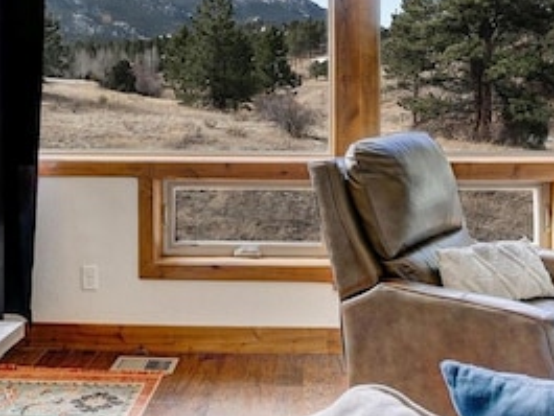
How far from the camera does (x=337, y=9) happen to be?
3176 mm

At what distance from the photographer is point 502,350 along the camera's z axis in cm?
206

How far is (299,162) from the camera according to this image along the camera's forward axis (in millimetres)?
3320

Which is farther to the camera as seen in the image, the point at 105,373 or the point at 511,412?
the point at 105,373

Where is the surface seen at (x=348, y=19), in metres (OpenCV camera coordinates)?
(0.35, -0.91, 3.17)

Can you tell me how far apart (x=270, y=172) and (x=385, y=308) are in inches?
47.1

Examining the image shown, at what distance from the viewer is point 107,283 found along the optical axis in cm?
344

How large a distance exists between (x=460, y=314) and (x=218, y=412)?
111 cm

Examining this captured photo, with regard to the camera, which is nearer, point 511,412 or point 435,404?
point 511,412

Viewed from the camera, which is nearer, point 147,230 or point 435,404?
point 435,404

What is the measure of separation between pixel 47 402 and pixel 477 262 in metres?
1.80

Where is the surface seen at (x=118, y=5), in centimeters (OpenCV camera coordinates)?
(-82, -106, 342)

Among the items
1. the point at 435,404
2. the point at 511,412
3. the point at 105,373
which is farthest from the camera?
the point at 105,373

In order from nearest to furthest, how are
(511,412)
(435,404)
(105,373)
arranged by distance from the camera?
(511,412), (435,404), (105,373)

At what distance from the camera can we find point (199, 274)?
3390 mm

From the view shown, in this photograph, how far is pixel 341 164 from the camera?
2423 mm

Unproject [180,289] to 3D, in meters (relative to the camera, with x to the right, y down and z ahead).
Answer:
(-0.47, 0.38, 3.42)

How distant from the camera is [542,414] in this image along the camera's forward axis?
2.48 feet

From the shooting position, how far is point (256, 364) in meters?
3.26

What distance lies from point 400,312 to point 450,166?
986mm

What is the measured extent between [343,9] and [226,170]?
97 centimetres

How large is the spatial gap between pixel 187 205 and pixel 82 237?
53 centimetres

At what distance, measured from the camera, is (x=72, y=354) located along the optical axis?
3.39 meters
